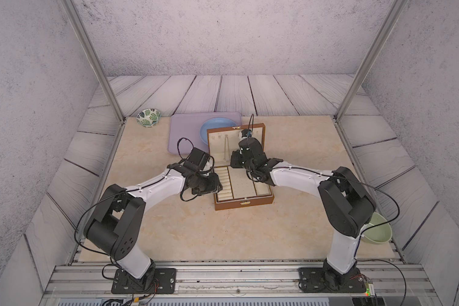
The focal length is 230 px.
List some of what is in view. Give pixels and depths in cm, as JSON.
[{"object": "green leaf pattern bowl", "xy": [149, 117], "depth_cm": 121.9}]
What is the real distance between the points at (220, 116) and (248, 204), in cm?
53.2
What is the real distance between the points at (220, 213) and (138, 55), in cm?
75.1
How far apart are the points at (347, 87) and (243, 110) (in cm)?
52.0
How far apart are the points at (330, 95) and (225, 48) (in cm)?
59.2
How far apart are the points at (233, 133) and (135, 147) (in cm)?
50.3
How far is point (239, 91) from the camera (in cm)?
114.8
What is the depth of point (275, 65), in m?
1.043
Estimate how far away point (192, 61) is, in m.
1.026
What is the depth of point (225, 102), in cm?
119.9
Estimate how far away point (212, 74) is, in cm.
107.3
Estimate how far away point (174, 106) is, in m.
1.220
